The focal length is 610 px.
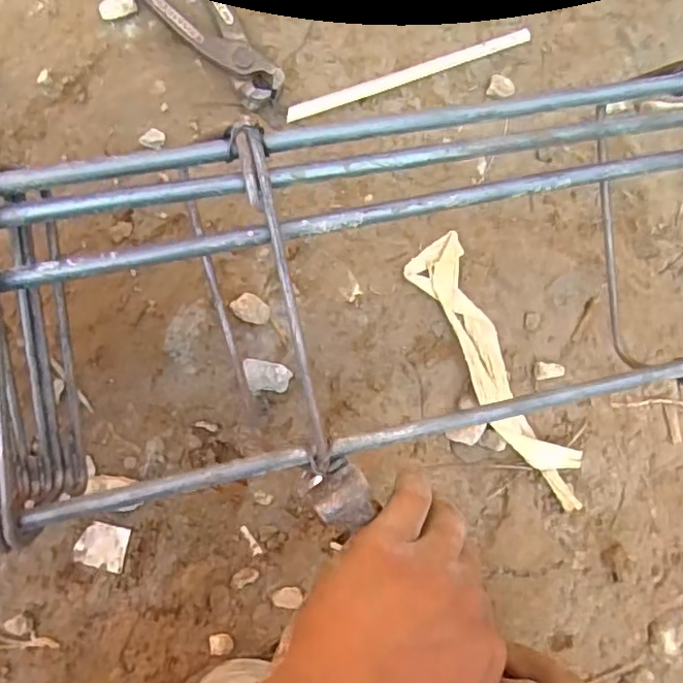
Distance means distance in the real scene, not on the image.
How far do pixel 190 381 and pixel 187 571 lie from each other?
11.8 cm

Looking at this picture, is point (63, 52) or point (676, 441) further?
point (676, 441)

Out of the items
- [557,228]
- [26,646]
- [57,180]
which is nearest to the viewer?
[57,180]

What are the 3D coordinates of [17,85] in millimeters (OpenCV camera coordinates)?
(-192, -152, 364)

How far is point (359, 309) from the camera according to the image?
40.0 cm

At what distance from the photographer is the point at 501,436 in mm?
400

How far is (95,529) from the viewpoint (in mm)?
373

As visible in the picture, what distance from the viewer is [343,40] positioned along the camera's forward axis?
0.406m

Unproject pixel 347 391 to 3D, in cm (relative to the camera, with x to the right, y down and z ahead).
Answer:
(0.4, 3.3, 40.1)

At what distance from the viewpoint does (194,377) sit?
1.258 ft

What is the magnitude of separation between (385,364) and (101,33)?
26.8 centimetres

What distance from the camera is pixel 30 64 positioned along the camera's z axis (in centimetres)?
36.4

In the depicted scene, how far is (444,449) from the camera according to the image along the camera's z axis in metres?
0.409

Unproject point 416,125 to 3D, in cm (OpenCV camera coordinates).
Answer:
(2.9, -8.5, 24.2)

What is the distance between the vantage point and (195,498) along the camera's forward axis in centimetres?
38.3

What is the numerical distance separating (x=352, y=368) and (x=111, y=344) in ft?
0.490

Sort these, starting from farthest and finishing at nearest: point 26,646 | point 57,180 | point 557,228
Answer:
point 557,228, point 26,646, point 57,180

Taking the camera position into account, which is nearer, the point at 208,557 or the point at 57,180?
the point at 57,180

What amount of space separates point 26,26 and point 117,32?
0.173 feet

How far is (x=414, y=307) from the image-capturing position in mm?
407

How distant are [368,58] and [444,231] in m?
0.125

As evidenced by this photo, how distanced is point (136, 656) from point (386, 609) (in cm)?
23.7
